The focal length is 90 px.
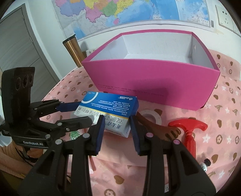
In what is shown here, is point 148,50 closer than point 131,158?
No

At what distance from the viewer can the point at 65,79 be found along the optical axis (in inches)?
17.08

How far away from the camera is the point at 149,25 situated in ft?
0.911

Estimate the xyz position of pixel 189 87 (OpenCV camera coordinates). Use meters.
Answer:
(0.116, -0.013, 0.117)

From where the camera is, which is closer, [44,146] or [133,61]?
[44,146]

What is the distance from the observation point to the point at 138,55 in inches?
13.98

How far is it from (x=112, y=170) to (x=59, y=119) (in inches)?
8.63

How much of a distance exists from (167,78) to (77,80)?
36.1 cm

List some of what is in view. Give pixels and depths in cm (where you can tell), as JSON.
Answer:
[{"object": "red plastic handle", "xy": [187, 128], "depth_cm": 12.0}, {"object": "brown wooden scratcher", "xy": [159, 129], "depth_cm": 12.8}, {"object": "magenta box", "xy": [150, 81], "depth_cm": 15.5}, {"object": "small tube", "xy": [204, 164]}, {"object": "tape roll", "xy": [150, 116], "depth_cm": 17.1}, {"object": "copper tumbler", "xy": [73, 51], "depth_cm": 43.6}]

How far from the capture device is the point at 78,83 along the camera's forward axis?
1.192 ft

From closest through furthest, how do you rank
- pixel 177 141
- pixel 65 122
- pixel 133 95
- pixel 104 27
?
pixel 177 141, pixel 65 122, pixel 133 95, pixel 104 27

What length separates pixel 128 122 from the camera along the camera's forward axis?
122mm

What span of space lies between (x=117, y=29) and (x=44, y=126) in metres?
0.455

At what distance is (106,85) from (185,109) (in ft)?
0.646

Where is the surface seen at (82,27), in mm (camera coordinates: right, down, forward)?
(-209, -413, 426)

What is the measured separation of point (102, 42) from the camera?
46.2 centimetres

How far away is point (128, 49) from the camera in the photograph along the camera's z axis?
375mm
